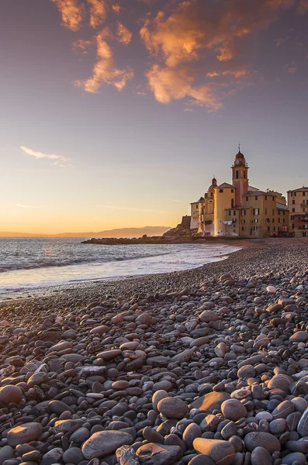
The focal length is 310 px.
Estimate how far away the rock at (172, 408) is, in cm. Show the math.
Edges: (157, 407), (188, 407)
Real size ≈ 25.9 cm
Size in pixels = 188 - 157 = 31 px
Distance from the camera = focal length * real size / size in pixels = 310 * 25.9 / 31 = 259.0 cm
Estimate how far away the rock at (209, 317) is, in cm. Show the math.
Edges: (198, 316), (218, 316)
Real size ≈ 32.0 cm
Size in pixels = 218 - 198 = 20 px
Distance from the camera = focal length * real size / size in pixels = 310 * 32.0 / 20 = 496.0 cm
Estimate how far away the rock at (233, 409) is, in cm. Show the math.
Edges: (220, 410), (246, 410)
Real size ≈ 20.0 cm
Size in pixels = 246 - 220 = 26 px
Distance from the camera = focal length * real size / size in pixels = 310 * 20.0 / 26 = 238.5 cm
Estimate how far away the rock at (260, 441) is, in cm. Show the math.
Edges: (243, 441), (280, 445)
Real size ≈ 24.5 cm
Size in pixels = sqrt((280 - 243)^2 + (445 - 441)^2) = 37 px
Distance from the camera = focal length * real size / size in pixels = 310 * 24.5 / 37 = 205.3 cm
